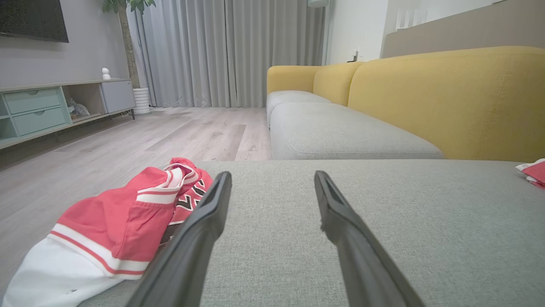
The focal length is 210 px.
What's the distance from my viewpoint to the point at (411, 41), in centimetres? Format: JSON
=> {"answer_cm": 137.4}
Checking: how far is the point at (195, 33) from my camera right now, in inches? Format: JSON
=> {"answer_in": 128.5}
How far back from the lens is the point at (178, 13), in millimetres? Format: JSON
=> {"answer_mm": 3152}
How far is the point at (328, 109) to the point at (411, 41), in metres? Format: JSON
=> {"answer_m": 0.805}
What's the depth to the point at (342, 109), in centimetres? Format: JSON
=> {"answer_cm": 130.6}
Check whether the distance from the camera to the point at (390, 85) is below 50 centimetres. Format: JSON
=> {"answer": false}
